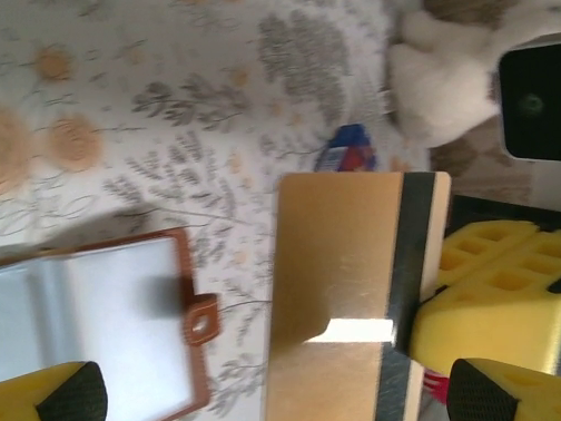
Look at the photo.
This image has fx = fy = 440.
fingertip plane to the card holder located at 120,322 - 4.0 in
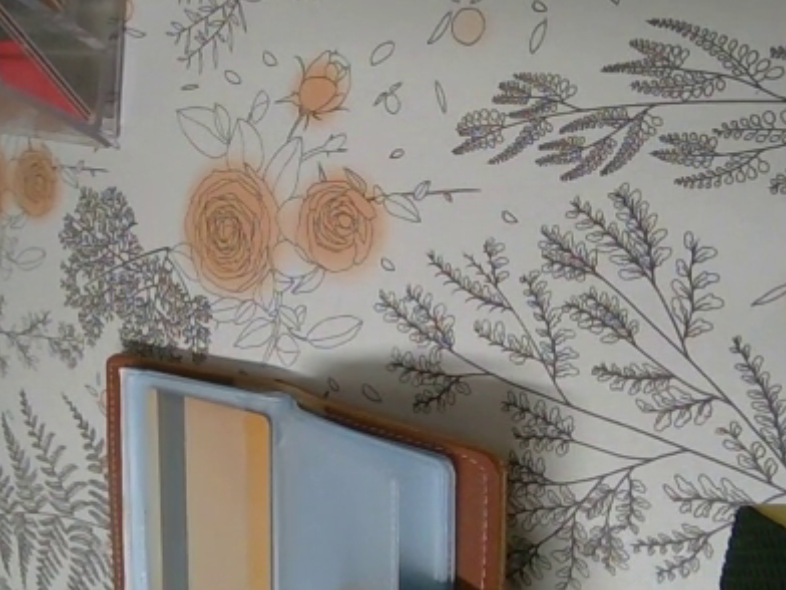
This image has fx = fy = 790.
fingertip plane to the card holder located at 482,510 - 2.6 in
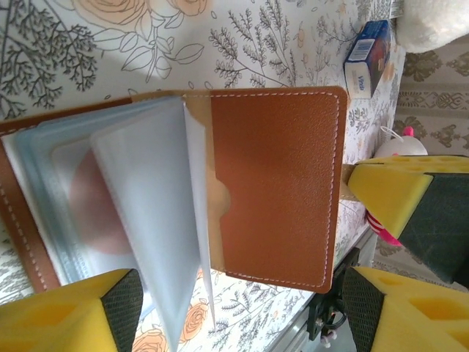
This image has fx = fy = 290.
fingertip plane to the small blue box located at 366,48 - 10.4 in
